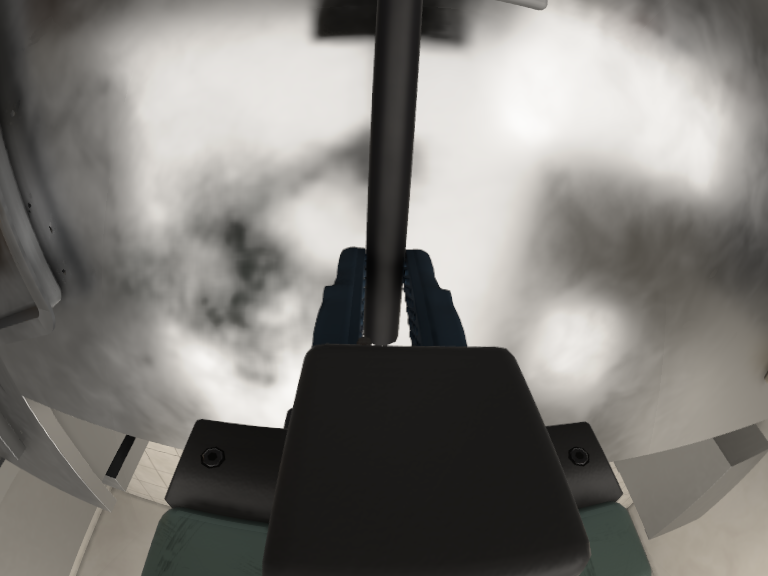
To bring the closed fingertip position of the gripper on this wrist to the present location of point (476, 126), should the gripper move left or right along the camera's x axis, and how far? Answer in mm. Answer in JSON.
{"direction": "right", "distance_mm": 60}

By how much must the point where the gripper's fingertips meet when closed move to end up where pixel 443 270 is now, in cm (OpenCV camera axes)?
(4.4, -0.2, 9.7)

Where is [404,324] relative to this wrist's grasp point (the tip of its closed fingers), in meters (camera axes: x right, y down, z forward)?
(0.016, 0.041, 0.120)

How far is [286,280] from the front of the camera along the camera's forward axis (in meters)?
0.267

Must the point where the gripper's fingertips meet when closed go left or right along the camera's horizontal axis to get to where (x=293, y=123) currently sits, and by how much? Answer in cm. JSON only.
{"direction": "left", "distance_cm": 5.9}

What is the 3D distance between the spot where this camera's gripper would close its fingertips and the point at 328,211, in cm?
9.2

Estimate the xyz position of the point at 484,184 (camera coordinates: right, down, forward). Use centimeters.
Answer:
(6.9, -7.1, 23.3)

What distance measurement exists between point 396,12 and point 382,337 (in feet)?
0.470

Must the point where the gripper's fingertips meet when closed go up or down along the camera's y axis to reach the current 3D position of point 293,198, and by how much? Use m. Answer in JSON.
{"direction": "up", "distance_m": 0.050}

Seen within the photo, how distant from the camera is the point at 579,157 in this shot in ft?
0.726

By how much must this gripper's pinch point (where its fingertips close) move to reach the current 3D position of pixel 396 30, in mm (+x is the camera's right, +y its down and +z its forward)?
(4, -85, -58)

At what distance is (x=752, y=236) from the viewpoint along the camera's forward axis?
9.74 inches

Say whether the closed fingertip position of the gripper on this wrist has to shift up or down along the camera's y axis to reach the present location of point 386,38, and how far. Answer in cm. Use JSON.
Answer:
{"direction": "up", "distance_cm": 8.3}

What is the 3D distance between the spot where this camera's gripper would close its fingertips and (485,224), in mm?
112

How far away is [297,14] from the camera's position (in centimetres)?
17.4

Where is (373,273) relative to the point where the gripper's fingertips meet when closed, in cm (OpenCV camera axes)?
(-0.5, 0.5, -0.9)

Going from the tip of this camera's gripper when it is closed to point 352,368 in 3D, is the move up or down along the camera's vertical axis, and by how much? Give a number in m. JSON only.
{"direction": "down", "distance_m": 0.022}

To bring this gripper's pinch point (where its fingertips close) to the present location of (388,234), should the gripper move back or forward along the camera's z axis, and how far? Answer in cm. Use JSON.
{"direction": "back", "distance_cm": 1.9}
